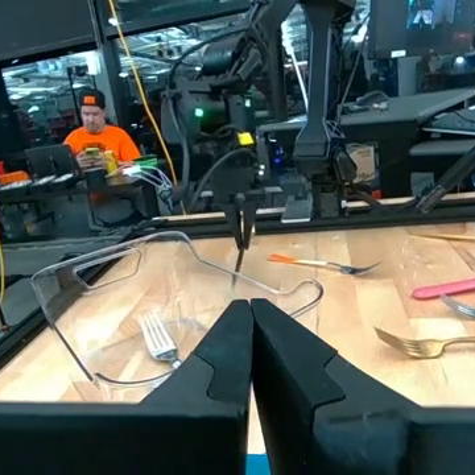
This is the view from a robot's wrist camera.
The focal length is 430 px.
Align with the gold fork located at (424, 348): left or right? Format: JSON -> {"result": "right"}
Project the fingertip-to-gold fork located at (424, 348) vector onto the approach axis: how long is it (m)? No need to be exact. Format: JSON -> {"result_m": 0.23}
As seen by the hand camera, should the hand move up or down to line up on the gold fork located at (424, 348)? Format: JSON -> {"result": "down"}
